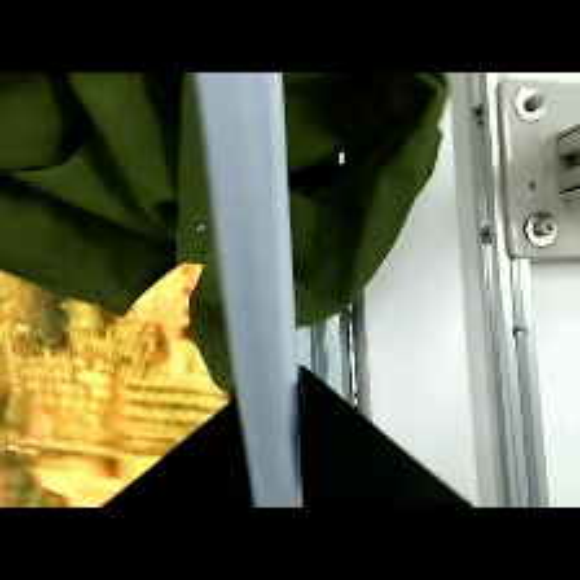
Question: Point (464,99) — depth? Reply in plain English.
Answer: In this image, the depth of point (464,99) is roughly 0.358 m.

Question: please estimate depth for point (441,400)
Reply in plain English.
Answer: The distance between the lens and point (441,400) is 0.341 m.

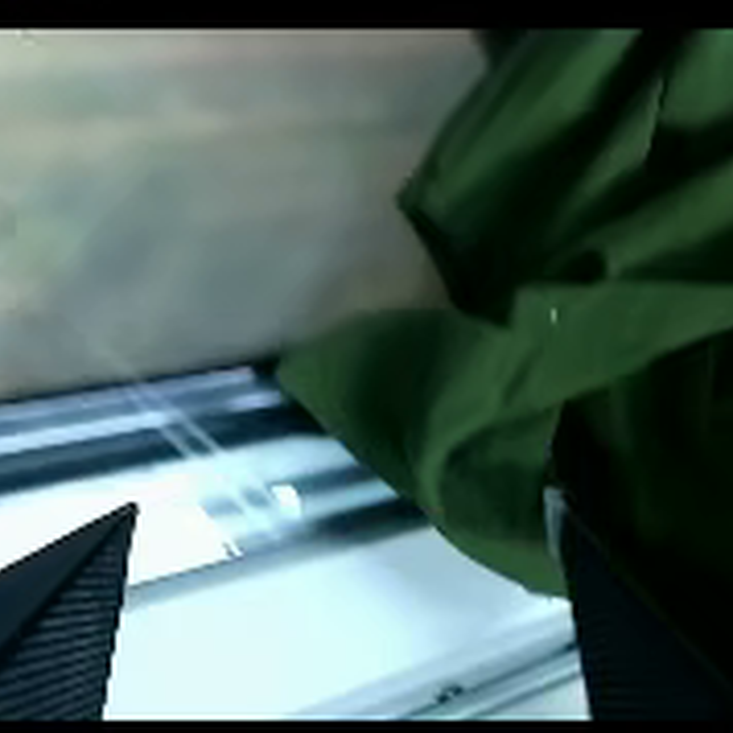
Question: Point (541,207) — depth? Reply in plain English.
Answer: In this image, the depth of point (541,207) is roughly 0.314 m.

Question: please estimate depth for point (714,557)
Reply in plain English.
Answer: The distance between the lens and point (714,557) is 0.319 m.

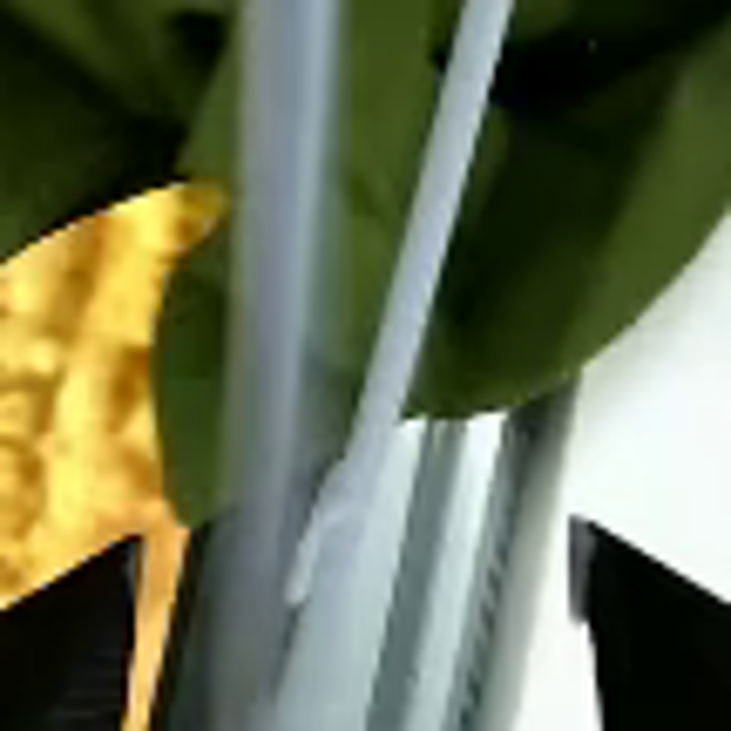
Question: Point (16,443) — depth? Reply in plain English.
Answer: In this image, the depth of point (16,443) is roughly 0.308 m.

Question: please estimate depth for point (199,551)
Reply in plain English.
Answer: The distance between the lens and point (199,551) is 0.318 m.

